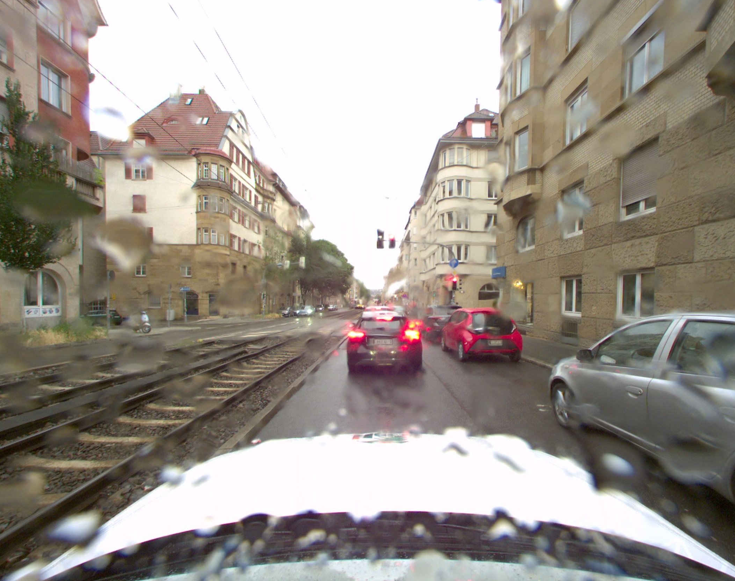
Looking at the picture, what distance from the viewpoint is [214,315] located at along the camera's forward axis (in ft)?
119

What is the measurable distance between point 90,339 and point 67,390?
9.93 m

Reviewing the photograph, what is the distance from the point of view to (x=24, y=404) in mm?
5244

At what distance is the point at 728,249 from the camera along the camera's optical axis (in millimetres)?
6425

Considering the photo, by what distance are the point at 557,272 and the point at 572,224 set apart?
1837mm

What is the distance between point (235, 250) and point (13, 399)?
35.3 meters

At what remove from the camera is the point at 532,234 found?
16.4 meters

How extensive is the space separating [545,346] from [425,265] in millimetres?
37221

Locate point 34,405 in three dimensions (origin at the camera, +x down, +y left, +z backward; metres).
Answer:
(1.77, 5.18, -5.34)

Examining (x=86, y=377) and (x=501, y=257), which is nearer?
(x=86, y=377)

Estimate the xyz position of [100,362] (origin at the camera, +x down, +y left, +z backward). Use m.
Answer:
(1.92, 7.18, -9.23)

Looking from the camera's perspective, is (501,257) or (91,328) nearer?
(91,328)

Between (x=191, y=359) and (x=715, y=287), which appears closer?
(x=715, y=287)

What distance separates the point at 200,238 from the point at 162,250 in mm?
4326

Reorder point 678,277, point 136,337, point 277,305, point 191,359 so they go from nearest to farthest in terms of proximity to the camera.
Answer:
point 678,277, point 191,359, point 136,337, point 277,305

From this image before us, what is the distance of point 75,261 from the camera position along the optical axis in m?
18.6

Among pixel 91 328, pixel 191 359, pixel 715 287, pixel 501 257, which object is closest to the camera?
pixel 715 287

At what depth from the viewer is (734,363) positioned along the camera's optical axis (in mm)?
2195

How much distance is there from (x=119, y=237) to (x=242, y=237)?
1195 cm

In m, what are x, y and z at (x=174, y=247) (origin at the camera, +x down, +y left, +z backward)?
(-4.22, 19.63, -35.20)

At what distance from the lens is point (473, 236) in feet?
112

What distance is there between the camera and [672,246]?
7.68m

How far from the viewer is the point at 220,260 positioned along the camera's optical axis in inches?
1385
